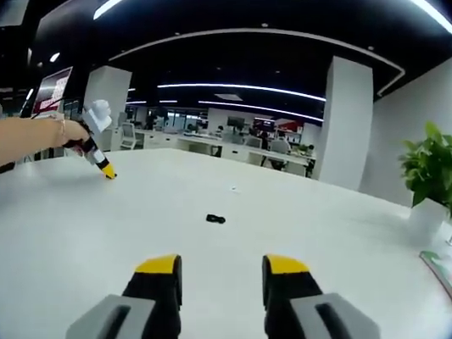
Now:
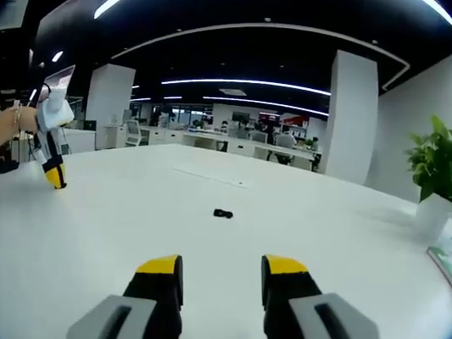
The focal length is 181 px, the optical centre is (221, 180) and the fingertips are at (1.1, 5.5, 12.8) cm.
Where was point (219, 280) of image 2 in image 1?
[213, 282]
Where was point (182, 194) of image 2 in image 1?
[177, 199]
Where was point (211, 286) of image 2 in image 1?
[206, 287]
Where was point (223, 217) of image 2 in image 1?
[216, 223]
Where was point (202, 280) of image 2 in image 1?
[197, 281]
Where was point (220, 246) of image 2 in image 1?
[214, 250]
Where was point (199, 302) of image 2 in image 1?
[198, 303]
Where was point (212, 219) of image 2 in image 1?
[205, 224]
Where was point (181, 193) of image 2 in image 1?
[175, 198]
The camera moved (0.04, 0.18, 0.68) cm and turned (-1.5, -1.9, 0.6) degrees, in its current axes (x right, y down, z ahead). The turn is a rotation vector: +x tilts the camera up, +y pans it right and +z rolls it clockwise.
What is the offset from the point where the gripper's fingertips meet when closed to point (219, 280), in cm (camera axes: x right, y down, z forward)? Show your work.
Same point in image 1: (213, 282)
Lens distortion: too large to triangulate
Depth by eye ≈ 16.4 cm
Right of the camera ≈ -0.3 cm
Down from the camera ≈ 10.1 cm
Offset = (right, down, depth) - fingertips = (-0.3, 10.1, 16.4) - (1.1, 5.5, 12.8) = (-1.4, 4.6, 3.6) cm
Would the fingertips close on that exact spot? no
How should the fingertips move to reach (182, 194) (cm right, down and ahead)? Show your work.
Same point in image 1: (177, 199)
Lens distortion: small
Corrected for the turn = (177, 199) rotated by (1.5, 1.9, -0.6) degrees = (184, 195)
Parallax in x = 184 - 182 = 2 px, too small to triangulate
Depth by eye ≈ 36.9 cm
Right of the camera ≈ -8.1 cm
Down from the camera ≈ 2.9 cm
Offset = (right, down, depth) - fingertips = (-8.1, 2.9, 36.9) - (1.1, 5.5, 12.8) = (-9.2, -2.6, 24.1) cm
Would the fingertips close on that exact spot? no
